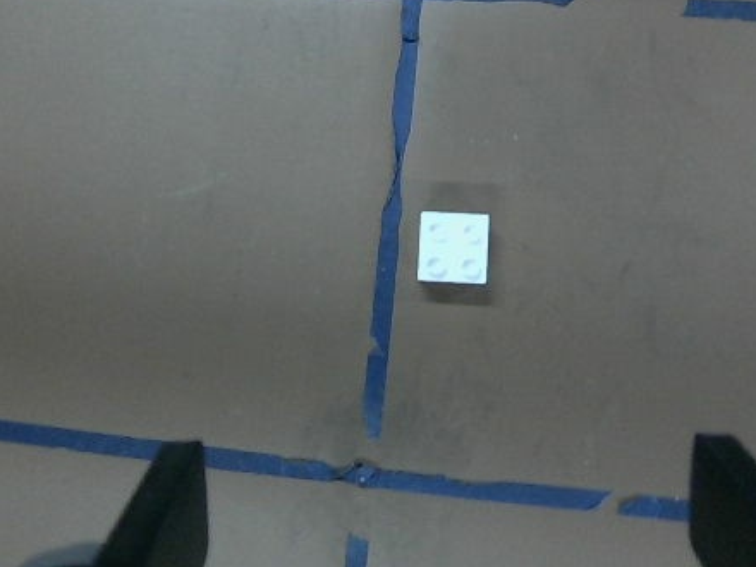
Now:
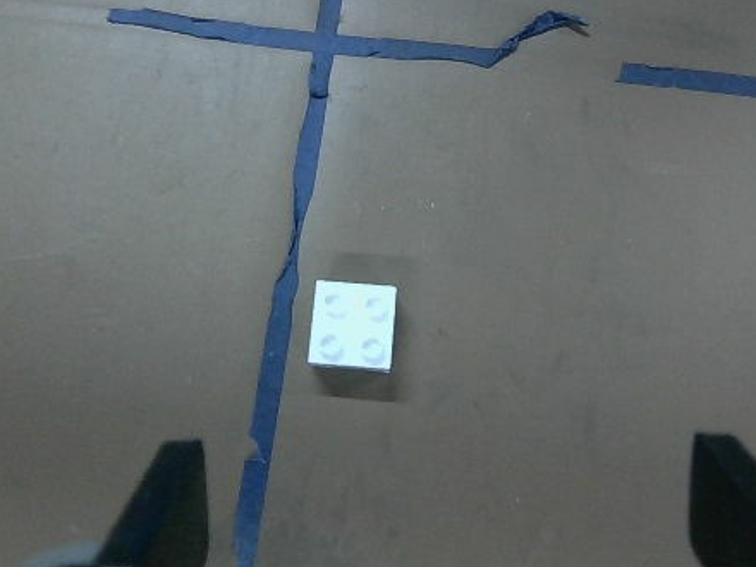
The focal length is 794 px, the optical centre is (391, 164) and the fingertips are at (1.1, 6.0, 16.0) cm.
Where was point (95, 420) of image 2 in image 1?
[243, 326]
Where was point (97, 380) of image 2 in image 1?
[241, 294]
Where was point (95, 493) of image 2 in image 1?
[249, 383]
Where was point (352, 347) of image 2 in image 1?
[453, 267]
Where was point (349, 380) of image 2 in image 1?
[450, 290]
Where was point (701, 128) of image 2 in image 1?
out of view
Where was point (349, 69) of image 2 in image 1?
[436, 13]
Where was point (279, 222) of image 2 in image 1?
[382, 157]
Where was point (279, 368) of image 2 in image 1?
[390, 280]
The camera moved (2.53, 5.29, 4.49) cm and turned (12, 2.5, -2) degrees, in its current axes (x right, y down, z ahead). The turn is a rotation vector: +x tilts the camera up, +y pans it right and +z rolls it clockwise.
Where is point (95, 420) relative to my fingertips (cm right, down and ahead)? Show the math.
In image 1: (243, 326)
Lens distortion: small
With the camera's turn undone = (243, 326) rotated by (-12, -2.5, 2) degrees = (186, 506)
Parallax in x = 186 - 95 = 91 px
Pixels from centre = 186 - 391 = -205 px
Depth = (focal length × move right - pixels from centre × move ahead) / parallax = (794 × 2.53 - (-205) × 4.49) / 91 = (2008.82 - (-920.45)) / 91 = 2929.27 / 91 = 32.2 cm
Right of the camera = (x - centre x) × depth / focal length = (95 - 391) × 32.2 / 794 = -12.0 cm
Down from the camera = (y - centre y) × depth / focal length = (420 - 164) × 32.2 / 794 = 10.4 cm
From the fingertips = (right, down, depth) - fingertips = (-12.0, 10.4, 32.2) - (1.1, 6.0, 16.0) = (-13.1, 4.4, 16.2) cm
Between the fingers? no
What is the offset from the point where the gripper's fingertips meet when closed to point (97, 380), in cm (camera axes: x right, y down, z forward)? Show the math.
In image 1: (241, 294)
Lens distortion: small
With the camera's turn undone = (241, 294) rotated by (-12, -2.5, 2) degrees = (187, 469)
Parallax in x = 187 - 97 = 90 px
Pixels from centre = 187 - 391 = -204 px
Depth = (focal length × move right - pixels from centre × move ahead) / parallax = (794 × 2.53 - (-204) × 4.49) / 90 = (2008.82 - (-915.96)) / 90 = 2924.78 / 90 = 32.5 cm
Right of the camera = (x - centre x) × depth / focal length = (97 - 391) × 32.5 / 794 = -12.0 cm
Down from the camera = (y - centre y) × depth / focal length = (380 - 164) × 32.5 / 794 = 8.8 cm
From the fingertips = (right, down, depth) - fingertips = (-12.0, 8.8, 32.5) - (1.1, 6.0, 16.0) = (-13.1, 2.8, 16.5) cm
Between the fingers? no
